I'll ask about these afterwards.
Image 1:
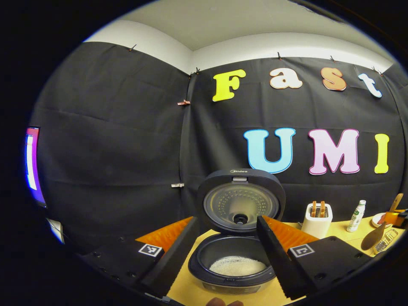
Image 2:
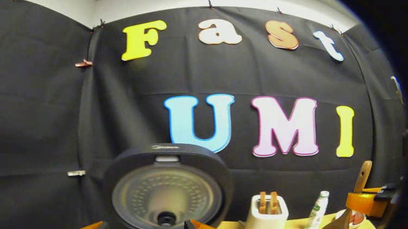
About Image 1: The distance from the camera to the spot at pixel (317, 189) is 563 millimeters.
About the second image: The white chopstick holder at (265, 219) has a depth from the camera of 425 millimeters.
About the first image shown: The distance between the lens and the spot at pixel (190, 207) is 1041 millimeters.
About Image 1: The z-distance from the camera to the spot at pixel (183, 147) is 1086 millimeters.
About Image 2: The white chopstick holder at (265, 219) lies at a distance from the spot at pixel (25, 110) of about 1055 millimeters.
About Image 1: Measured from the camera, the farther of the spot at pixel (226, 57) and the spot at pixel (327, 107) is the spot at pixel (226, 57).
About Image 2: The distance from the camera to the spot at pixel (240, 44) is 885 millimeters.
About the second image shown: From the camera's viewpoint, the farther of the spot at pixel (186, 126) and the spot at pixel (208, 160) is the spot at pixel (186, 126).
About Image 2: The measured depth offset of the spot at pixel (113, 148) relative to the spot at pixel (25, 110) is 355 millimeters.
